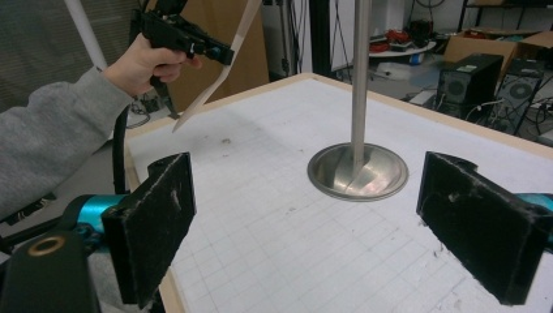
How far would I have to move to get from pixel (69, 51) to pixel (298, 286) in a straight line (meters)?
Answer:
I'd say 2.81 m.
How far apart are pixel (548, 116) and pixel (301, 153) in real space, point to point (meters)?
Answer:
~2.03 m
the camera and pixel (548, 116) more than 0.9 m apart? Return a boolean.
Answer:
true
what's the real distance pixel (172, 192) to pixel (97, 175)
(in meters)
Answer:
roughly 2.13 m
please estimate depth for pixel (107, 18)
(in meters)
Answer:
I'd estimate 2.21 m.
Given pixel (298, 286) and pixel (172, 192), return the one farther from the camera.
Answer:
Looks like pixel (298, 286).
